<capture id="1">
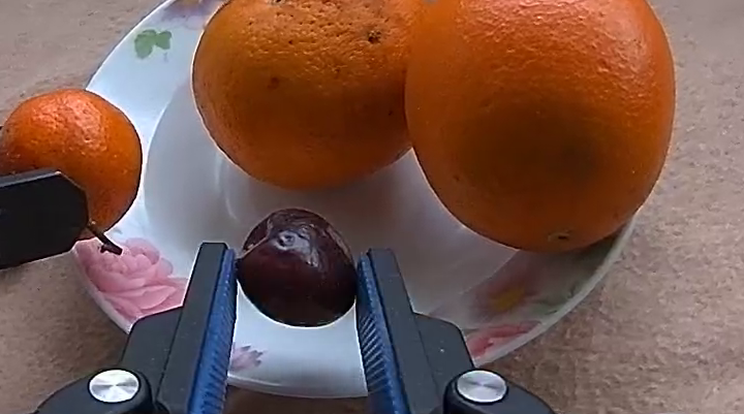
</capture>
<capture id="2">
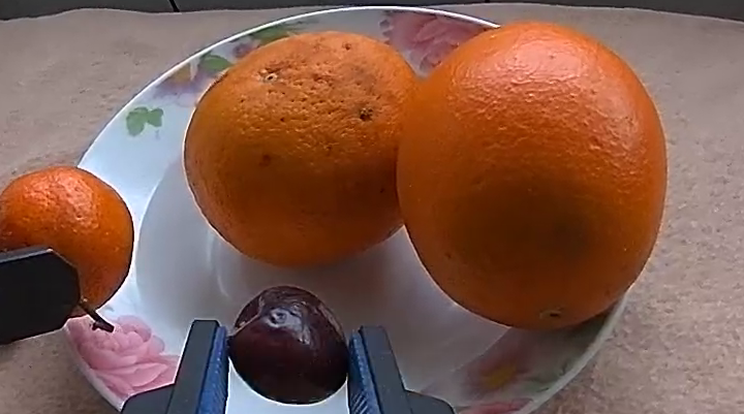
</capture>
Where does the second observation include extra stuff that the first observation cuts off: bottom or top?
Top.
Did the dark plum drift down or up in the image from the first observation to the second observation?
Down.
